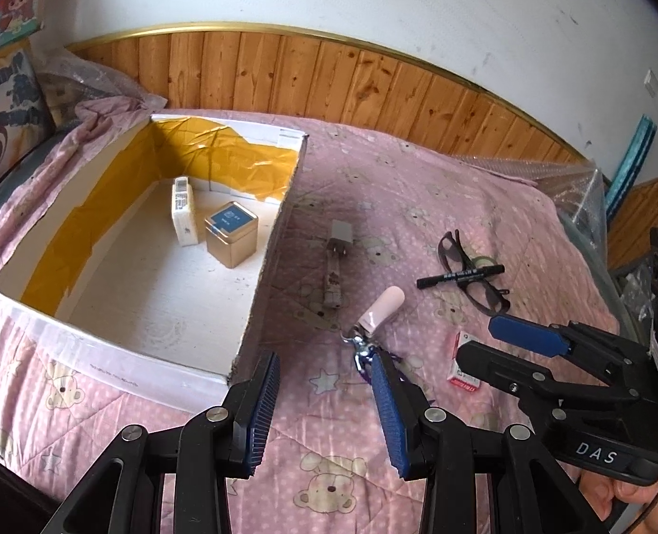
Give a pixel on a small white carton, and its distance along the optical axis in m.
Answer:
(183, 211), 0.293 m

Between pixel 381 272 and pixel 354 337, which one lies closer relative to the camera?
pixel 354 337

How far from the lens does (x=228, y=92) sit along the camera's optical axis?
59.8 cm

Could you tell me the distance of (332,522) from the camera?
0.567 feet

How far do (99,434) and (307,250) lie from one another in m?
0.317

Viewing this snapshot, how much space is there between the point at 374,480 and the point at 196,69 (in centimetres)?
83.3

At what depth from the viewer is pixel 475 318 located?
363 mm

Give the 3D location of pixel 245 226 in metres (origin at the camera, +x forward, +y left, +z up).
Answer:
(0.304, 0.089, 0.044)

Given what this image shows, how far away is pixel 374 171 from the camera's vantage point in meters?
0.555

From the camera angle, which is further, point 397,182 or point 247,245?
point 397,182

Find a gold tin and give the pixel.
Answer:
(231, 235)

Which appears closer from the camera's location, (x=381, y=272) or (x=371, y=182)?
(x=381, y=272)

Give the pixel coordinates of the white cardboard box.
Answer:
(260, 273)

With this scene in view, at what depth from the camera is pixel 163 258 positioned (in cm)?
30.8

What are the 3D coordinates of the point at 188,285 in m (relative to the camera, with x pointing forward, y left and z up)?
(0.294, 0.154, -0.019)

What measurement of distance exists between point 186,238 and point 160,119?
17.5 cm

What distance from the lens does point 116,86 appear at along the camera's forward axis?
1.588ft

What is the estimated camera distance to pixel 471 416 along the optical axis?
25.5cm

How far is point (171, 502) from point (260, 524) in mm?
76

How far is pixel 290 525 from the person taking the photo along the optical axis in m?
0.165
